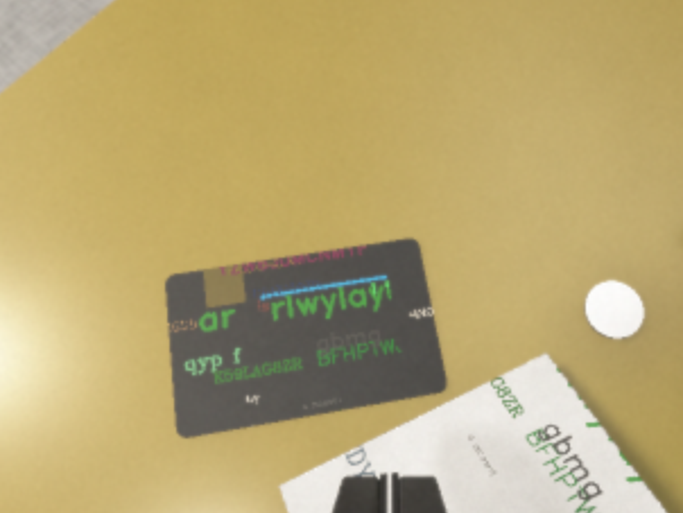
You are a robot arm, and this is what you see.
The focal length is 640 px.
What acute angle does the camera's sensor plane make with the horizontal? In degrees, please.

20°

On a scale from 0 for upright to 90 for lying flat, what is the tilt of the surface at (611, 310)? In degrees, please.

90°

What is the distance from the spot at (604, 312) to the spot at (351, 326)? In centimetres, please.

8 centimetres

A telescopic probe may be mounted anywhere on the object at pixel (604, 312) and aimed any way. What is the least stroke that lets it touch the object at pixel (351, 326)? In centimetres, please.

5 centimetres

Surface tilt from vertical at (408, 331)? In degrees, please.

90°

